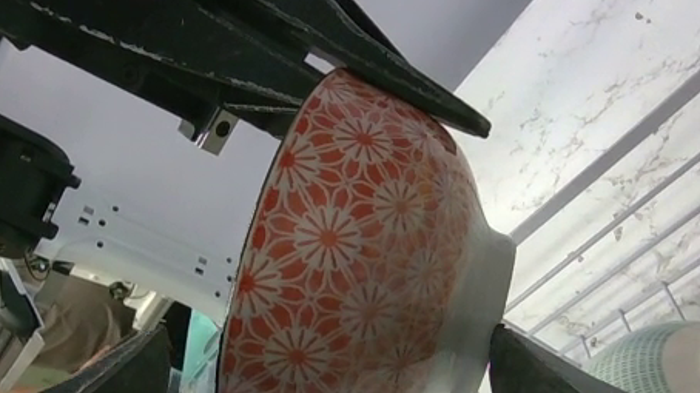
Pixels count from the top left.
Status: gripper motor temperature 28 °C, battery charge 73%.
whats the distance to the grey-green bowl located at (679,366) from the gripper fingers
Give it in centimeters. The grey-green bowl located at (679,366) is 16.2 cm away.
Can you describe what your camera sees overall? A patterned bowl with a pale foot is tilted on its side at my dark, scuffed gripper. To the right are pale rack bars over a marble-patterned surface, with part of a greenish patterned dish in the lower corner. On the left are a white panel with small holes, some dark equipment and a cluttered background.
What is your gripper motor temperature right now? My gripper motor temperature is 28 °C.
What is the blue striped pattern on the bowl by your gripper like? It's not blue stripes; it's a red and white floral pattern.
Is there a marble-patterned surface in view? Yes, white with brownish veining.
